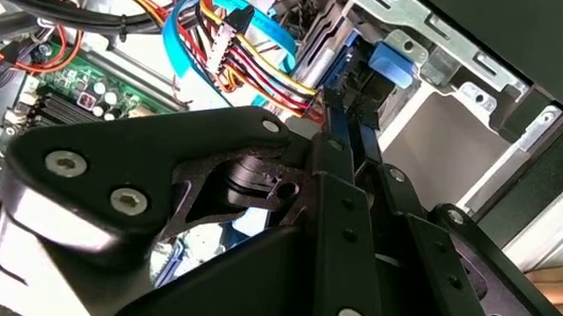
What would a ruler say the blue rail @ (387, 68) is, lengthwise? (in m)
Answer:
0.018 m.
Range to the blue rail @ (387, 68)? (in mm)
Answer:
Around 155 mm.
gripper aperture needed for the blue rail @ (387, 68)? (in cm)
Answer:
About 1.1 cm, judging by the image.
